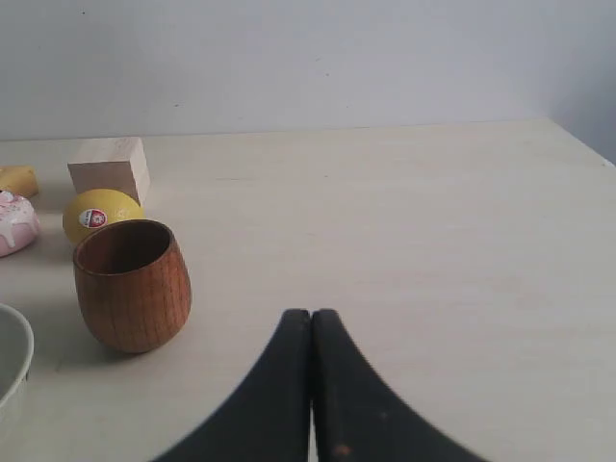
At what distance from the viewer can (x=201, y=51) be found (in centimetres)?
63.3

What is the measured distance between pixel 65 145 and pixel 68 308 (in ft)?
1.197

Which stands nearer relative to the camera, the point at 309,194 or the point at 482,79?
the point at 309,194

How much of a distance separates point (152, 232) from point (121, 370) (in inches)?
3.89

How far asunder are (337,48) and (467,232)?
12.60 inches

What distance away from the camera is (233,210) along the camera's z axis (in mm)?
508

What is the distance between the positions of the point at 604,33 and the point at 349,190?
1.429 ft

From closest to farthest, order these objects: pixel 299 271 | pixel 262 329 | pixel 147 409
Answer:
pixel 147 409, pixel 262 329, pixel 299 271

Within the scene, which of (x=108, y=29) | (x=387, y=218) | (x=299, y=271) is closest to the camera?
(x=299, y=271)

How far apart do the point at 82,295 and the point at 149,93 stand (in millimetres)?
422

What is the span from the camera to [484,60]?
663 millimetres

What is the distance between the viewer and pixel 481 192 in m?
0.531

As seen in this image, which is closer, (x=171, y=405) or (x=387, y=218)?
(x=171, y=405)

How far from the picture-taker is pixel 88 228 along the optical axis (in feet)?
1.373

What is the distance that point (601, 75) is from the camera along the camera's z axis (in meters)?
0.686

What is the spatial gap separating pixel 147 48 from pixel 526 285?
532mm

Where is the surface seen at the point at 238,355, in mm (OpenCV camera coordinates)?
(-48, 101, 334)

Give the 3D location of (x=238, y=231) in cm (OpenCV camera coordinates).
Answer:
(-6.8, 2.0, 47.2)

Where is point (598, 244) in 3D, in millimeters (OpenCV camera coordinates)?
(269, 31, 443)

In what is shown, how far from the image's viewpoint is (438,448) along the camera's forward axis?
0.064m

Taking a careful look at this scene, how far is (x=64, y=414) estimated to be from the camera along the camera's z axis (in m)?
0.298

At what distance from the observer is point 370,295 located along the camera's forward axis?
1.272 ft

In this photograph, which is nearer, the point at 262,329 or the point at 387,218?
the point at 262,329
